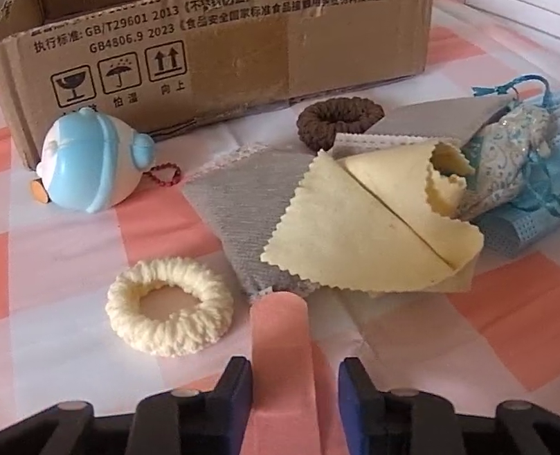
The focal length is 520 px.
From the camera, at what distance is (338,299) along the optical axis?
19.1cm

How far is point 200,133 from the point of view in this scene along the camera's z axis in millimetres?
282

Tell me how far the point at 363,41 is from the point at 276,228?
0.496 feet

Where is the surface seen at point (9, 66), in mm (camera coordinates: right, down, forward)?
(-130, -78, 216)

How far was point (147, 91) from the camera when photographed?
25.7 cm

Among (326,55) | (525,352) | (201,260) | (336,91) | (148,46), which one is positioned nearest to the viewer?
(525,352)

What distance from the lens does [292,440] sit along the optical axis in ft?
0.46

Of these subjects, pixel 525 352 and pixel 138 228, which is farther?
pixel 138 228

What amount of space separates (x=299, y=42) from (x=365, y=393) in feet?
0.70

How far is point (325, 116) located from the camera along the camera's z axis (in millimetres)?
276

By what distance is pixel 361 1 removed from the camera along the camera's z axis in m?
0.27

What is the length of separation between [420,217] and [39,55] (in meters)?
0.19

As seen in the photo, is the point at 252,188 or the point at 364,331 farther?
the point at 252,188

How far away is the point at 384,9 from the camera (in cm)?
27.7

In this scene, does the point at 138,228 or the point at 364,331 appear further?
the point at 138,228

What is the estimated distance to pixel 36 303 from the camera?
19.7 cm

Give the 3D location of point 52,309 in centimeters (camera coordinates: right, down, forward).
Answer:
(-9.3, 3.3, 19.4)

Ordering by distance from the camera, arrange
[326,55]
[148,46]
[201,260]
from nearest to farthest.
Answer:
1. [201,260]
2. [148,46]
3. [326,55]

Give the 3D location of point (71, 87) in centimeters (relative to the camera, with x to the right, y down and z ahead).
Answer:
(-10.4, -7.0, 23.8)

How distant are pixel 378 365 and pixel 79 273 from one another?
12.8cm

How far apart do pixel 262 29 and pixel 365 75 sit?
7.7 centimetres

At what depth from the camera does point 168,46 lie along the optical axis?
246 millimetres
